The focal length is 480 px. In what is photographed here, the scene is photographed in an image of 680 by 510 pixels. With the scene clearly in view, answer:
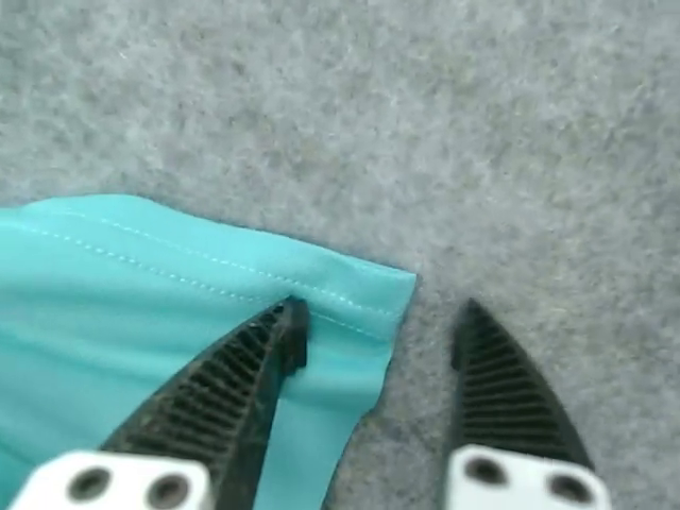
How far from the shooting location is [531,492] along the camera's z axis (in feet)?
0.235

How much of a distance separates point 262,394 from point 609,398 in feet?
0.295

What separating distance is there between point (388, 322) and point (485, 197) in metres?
0.038

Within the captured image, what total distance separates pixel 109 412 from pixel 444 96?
115 millimetres

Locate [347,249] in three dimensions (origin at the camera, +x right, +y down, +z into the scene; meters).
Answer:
(0.003, 0.000, 0.119)

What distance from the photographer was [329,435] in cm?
12.7

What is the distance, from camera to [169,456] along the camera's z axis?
0.079m

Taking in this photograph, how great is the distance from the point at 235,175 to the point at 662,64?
0.102 m

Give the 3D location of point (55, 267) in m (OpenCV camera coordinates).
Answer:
(-0.068, 0.005, 0.118)

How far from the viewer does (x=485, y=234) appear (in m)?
0.118

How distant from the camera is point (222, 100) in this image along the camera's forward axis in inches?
4.46

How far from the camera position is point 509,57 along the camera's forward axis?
0.362 ft

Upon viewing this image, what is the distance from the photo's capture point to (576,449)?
0.267 ft

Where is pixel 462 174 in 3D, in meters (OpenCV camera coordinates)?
(0.031, -0.018, 0.115)

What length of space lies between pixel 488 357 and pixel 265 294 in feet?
0.176

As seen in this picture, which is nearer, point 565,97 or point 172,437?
point 172,437

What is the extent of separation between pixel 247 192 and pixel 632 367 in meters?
0.107

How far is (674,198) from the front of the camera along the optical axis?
116 mm

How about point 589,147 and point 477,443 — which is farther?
point 589,147

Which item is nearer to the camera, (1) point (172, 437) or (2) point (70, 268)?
(1) point (172, 437)

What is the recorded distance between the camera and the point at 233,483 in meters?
0.081
